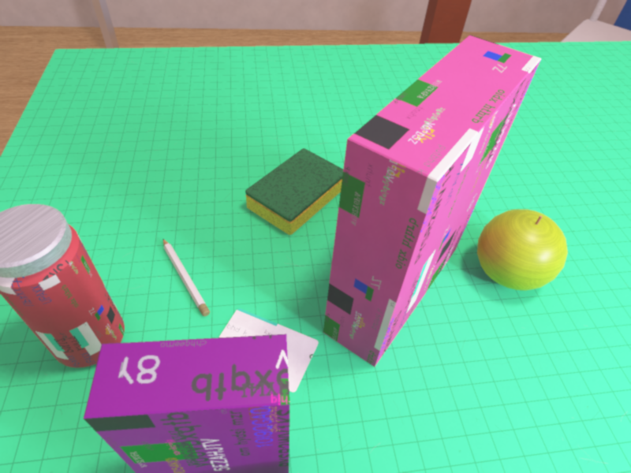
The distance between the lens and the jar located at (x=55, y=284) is thirty-one centimetres.
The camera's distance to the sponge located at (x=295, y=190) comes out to fifty-one centimetres.
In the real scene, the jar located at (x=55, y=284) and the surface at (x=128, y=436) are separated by fourteen centimetres, point to point.
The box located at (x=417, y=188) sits twenty-five centimetres from the camera.
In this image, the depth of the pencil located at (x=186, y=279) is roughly forty-five centimetres.
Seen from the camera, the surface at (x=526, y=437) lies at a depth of thirty-seven centimetres.
